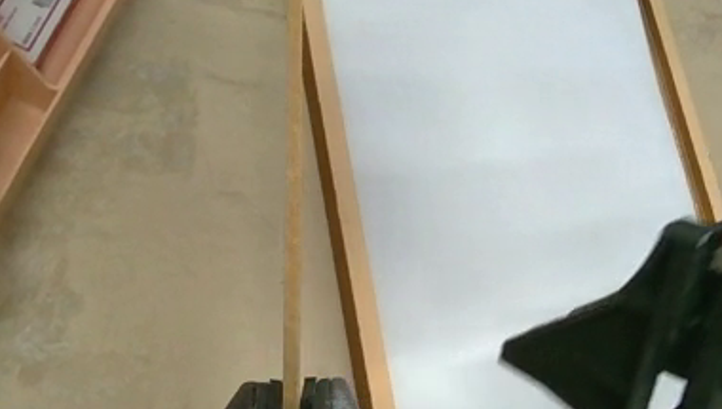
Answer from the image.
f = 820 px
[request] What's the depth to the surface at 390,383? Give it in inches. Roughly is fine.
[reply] approx. 20 inches
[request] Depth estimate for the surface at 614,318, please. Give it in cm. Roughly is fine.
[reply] approx. 35 centimetres
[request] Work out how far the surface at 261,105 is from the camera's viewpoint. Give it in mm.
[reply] approx. 545 millimetres
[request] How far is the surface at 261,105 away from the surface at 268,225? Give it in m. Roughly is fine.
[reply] approx. 0.08 metres
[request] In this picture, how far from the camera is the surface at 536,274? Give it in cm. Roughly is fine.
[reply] approx. 58 centimetres
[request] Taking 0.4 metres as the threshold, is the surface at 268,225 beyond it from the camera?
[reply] yes
